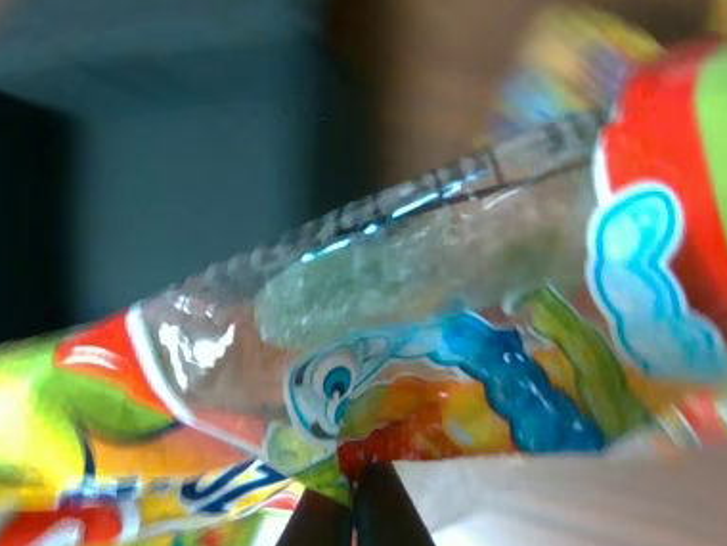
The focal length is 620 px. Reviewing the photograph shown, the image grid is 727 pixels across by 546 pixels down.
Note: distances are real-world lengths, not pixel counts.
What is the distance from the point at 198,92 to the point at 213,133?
0.03 metres

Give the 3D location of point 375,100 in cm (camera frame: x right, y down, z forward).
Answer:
(0.6, -8.7, 31.6)

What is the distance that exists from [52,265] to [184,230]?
0.280ft

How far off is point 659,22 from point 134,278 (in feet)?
0.97

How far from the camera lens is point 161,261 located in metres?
0.35

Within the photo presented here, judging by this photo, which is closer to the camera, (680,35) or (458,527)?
(680,35)

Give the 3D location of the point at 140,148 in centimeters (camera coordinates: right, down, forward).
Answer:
(-13.0, -7.2, 35.8)

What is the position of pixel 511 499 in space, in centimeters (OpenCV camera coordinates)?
(6.8, 10.4, 28.6)

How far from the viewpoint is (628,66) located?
227 mm

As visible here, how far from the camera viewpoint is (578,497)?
0.907ft

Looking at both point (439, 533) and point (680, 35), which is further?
point (439, 533)

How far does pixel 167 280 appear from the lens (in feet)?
1.15

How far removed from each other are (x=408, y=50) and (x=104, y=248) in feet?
0.68

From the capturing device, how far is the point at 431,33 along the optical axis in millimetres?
307

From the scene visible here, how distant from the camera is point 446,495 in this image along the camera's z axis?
0.30 meters

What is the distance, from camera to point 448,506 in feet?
0.97

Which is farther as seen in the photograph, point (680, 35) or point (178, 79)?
point (178, 79)

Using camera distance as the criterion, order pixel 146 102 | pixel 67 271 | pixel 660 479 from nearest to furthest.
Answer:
pixel 660 479
pixel 146 102
pixel 67 271

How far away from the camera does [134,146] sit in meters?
0.36

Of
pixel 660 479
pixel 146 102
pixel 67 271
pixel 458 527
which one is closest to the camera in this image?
pixel 660 479

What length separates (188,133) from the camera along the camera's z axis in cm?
34.7

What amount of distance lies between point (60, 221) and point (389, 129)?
204 millimetres

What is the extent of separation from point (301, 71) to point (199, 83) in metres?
0.08
